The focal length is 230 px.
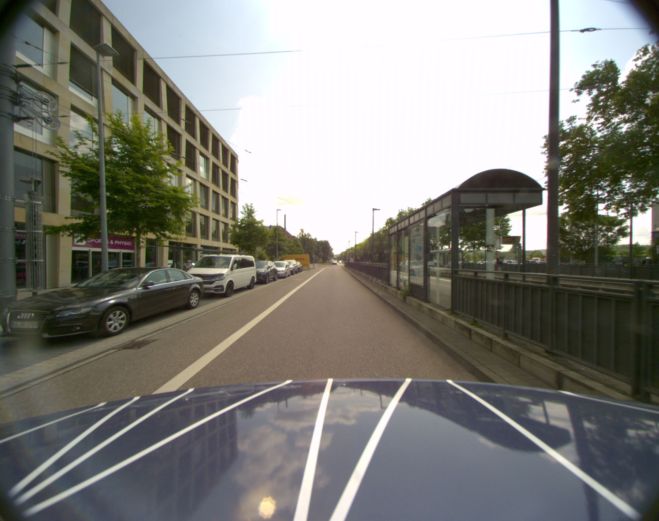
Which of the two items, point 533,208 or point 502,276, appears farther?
point 502,276

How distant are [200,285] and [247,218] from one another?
18141 mm

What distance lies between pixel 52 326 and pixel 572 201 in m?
34.0

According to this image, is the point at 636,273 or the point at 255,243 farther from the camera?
the point at 255,243

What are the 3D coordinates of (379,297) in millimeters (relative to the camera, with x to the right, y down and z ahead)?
(1939, 1373, 9253)

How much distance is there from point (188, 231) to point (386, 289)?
78.8ft

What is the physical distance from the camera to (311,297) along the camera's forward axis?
10.7 metres

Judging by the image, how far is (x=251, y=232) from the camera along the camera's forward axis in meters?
26.4

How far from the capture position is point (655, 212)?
48.3m

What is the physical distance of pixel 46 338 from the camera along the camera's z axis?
4173 mm

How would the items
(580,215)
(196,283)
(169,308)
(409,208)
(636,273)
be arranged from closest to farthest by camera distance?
1. (169,308)
2. (196,283)
3. (636,273)
4. (580,215)
5. (409,208)

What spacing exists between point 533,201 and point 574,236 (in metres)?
48.7

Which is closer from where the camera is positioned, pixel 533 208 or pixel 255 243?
pixel 533 208

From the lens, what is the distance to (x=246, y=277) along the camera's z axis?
483 inches

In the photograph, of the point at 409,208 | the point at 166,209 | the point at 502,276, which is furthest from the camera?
the point at 409,208

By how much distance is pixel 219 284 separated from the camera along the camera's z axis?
32.0 ft

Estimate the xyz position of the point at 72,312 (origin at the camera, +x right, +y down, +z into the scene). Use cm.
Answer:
(-492, 94, 441)

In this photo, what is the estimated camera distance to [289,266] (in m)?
22.8

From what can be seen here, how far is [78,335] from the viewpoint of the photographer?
4366 mm

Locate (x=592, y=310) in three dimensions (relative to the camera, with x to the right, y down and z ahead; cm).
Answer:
(606, 109, 536)

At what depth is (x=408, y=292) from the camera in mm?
7504

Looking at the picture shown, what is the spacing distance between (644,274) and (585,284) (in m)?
4.45

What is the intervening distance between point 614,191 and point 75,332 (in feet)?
108
